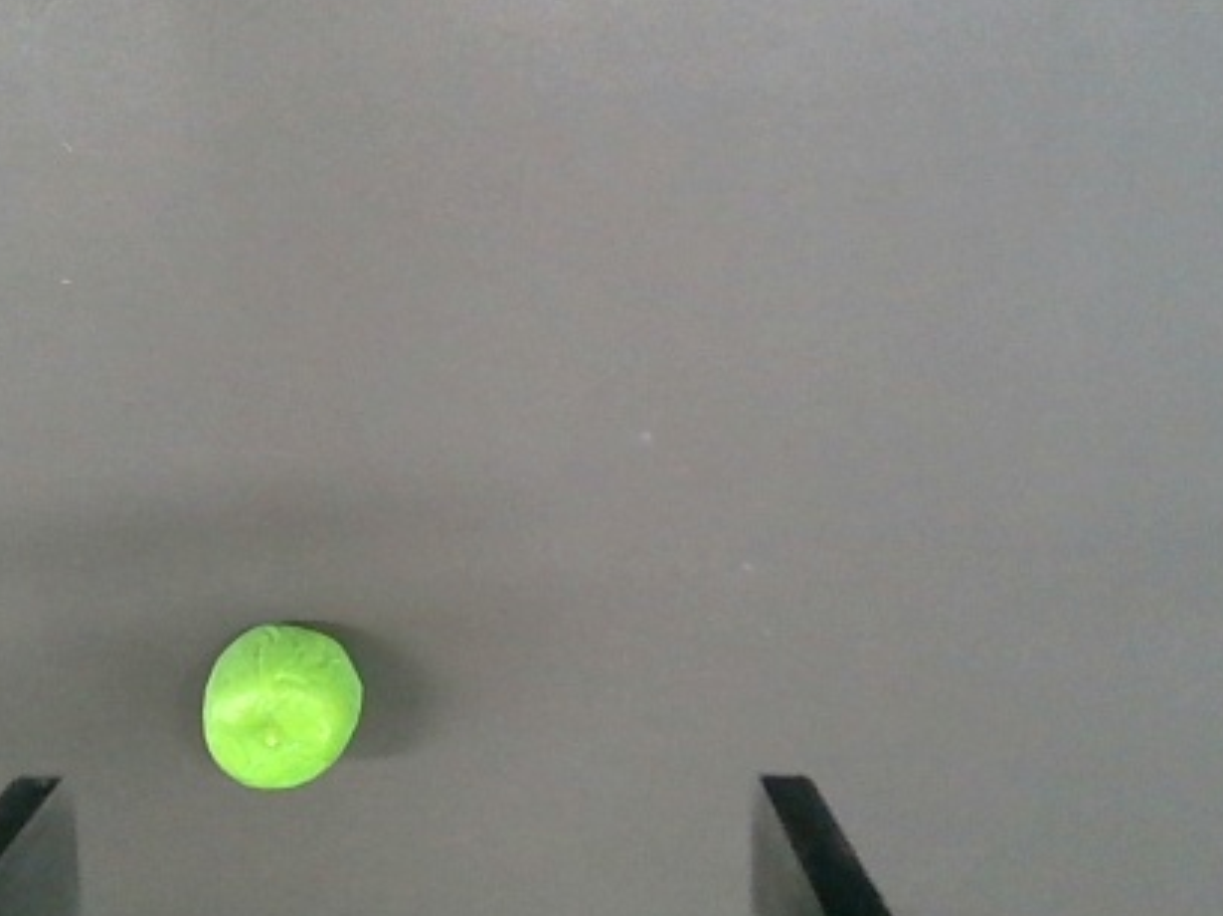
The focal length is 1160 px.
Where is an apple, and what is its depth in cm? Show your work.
Position in the image: (281, 711)
Edge pixels: (281, 625), (281, 789)
Size in pixels = 789 − 625 = 164 px
Physical size ≈ 7.8 cm
Distance from the camera = focal length × physical size ÷ size in pixels = 1160 × 7.8 ÷ 164 = 55.2 cm
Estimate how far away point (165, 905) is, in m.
0.63
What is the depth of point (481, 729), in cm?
60.8
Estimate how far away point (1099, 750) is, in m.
0.61
